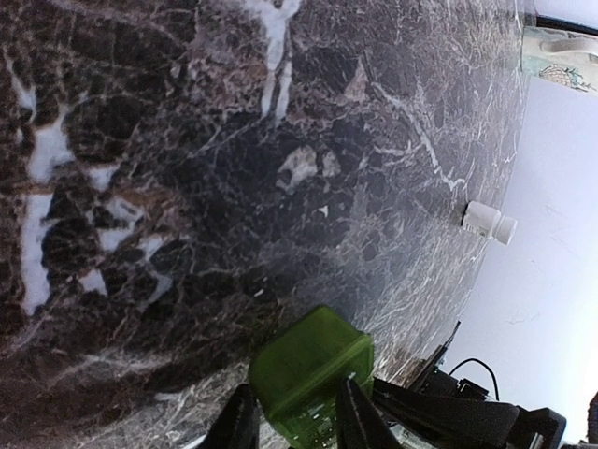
Query: Give the horizontal offset in the image from the fingertips to the white bottle. In metres, please.
Result: 0.175 right
Query: Along the tool's pointing axis, how far past the tip is the white bottle (metres)? Leave out the unit.
Result: 0.181
